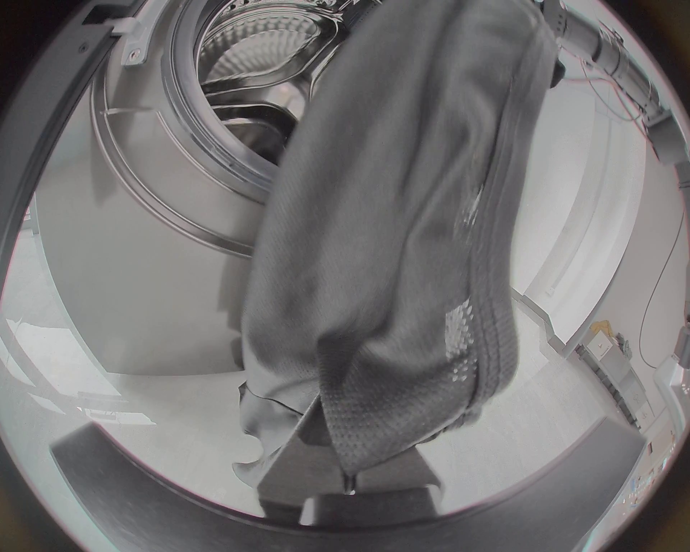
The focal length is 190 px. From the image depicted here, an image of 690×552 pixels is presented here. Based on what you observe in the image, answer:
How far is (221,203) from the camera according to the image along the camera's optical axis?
0.131 meters

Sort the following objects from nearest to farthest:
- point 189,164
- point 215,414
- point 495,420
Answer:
1. point 189,164
2. point 215,414
3. point 495,420

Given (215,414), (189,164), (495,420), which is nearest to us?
(189,164)

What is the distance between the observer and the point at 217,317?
7.10 inches

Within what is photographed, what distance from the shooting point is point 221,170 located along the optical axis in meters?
0.117

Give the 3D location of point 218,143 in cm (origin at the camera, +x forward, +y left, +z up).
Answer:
(10.5, 9.5, 9.9)

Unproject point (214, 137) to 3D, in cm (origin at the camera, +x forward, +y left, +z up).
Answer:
(10.1, 9.7, 10.3)

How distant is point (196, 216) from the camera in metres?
0.125

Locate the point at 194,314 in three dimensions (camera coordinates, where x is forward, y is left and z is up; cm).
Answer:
(16.4, 16.1, -4.1)

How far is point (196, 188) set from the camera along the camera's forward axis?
11.5 cm

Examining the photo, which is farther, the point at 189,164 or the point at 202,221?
the point at 202,221

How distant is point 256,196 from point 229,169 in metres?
0.031

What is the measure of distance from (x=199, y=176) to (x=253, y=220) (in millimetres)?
58

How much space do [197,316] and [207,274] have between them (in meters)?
0.058

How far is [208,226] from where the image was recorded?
0.440 feet

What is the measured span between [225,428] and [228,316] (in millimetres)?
191

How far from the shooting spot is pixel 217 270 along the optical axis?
15.5 centimetres

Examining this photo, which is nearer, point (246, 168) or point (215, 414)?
point (246, 168)

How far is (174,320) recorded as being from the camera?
0.506 feet

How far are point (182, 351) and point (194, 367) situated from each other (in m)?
0.038

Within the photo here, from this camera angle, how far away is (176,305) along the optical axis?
0.486 ft

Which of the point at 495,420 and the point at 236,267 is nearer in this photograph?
the point at 236,267

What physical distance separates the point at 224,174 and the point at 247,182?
0.020 metres
